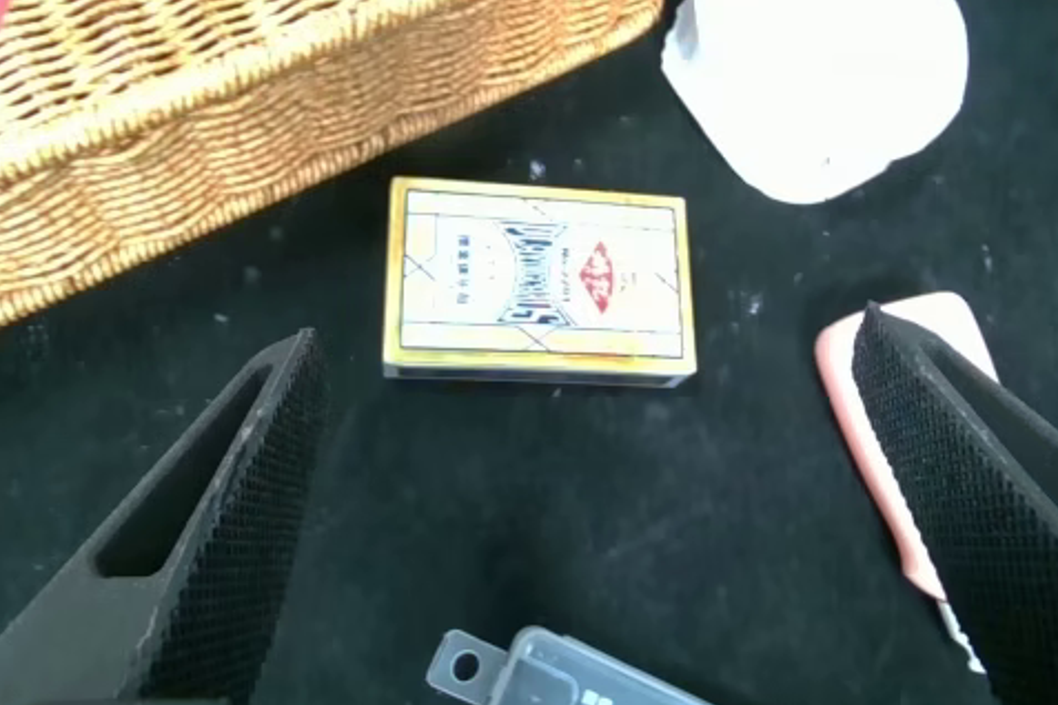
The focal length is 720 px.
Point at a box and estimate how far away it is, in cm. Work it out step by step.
Pixel: (537, 271)
Opposite edges: (388, 277), (688, 288)
Apparent size = √((688 − 388)² + (288 − 277)²) = 300 px
True size ≈ 9.4 cm
Depth = focal length × true size / apparent size = 720 × 9.4 / 300 = 22.6 cm
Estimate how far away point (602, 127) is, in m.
0.26
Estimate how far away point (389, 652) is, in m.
0.20
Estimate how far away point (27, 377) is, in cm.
21.1
